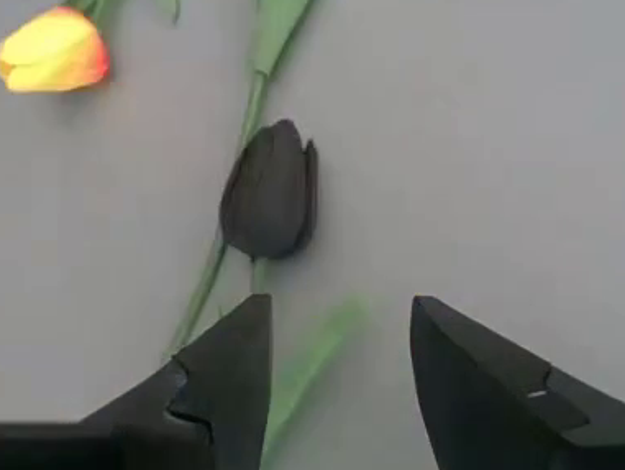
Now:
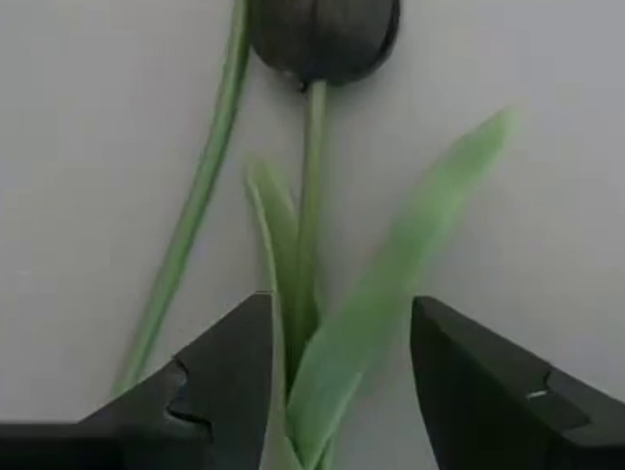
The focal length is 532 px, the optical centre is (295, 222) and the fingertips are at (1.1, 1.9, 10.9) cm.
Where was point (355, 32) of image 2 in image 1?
[274, 231]
